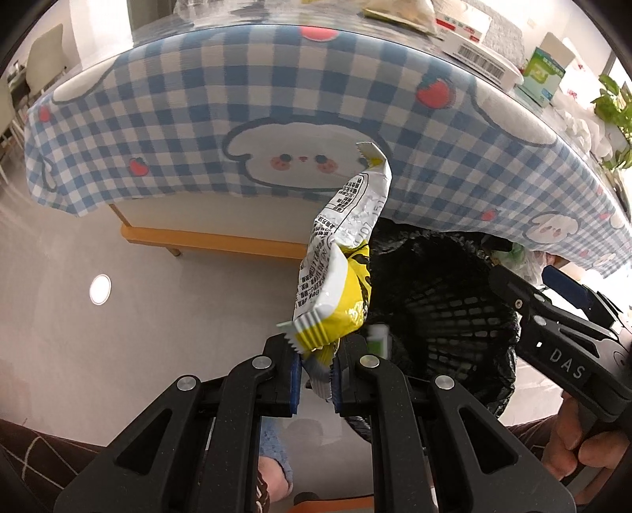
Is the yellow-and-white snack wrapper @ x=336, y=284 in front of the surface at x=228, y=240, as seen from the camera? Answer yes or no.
Yes.
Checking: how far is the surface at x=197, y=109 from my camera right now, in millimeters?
132 millimeters.
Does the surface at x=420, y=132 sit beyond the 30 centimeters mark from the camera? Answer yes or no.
No.
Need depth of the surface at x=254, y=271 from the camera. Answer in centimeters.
52.3 centimeters.
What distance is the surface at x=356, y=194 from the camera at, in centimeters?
9.6 centimeters.
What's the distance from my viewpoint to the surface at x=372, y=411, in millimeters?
62 millimeters.
